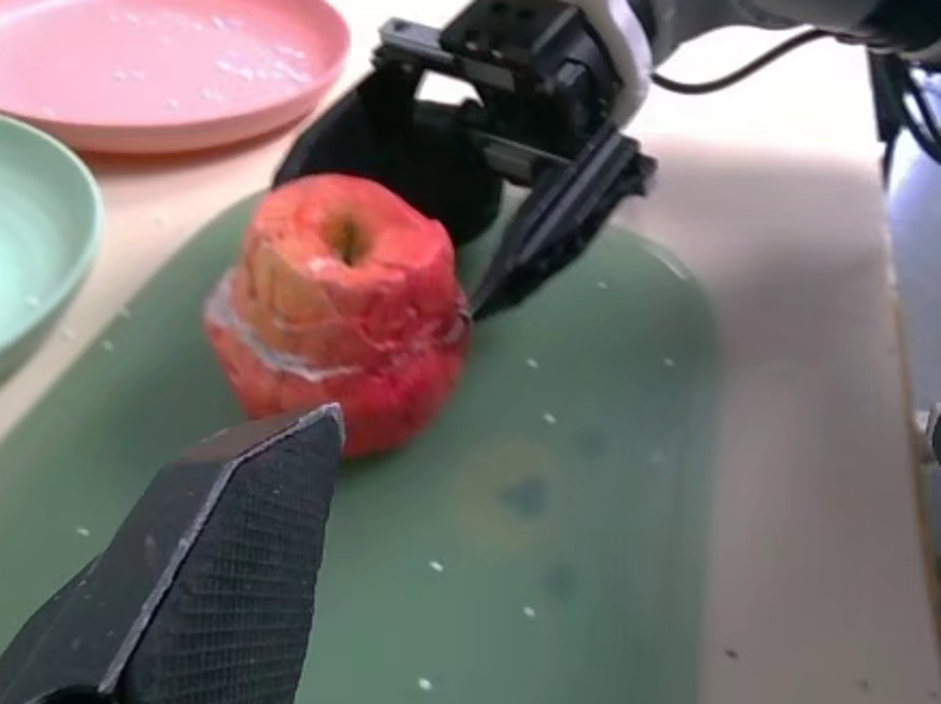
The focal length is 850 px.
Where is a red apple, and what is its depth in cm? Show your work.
Position in the image: (339, 302)
Endpoints: (239, 260), (457, 378)
Size in the image = √((457 - 239)² + (378 - 260)²) = 248 px
Real size ≈ 6.7 cm
Depth = focal length · real size / size in the image = 850 · 6.7 / 248 = 23.0 cm
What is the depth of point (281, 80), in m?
0.432
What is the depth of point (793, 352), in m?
0.327
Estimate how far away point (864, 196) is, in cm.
41.9
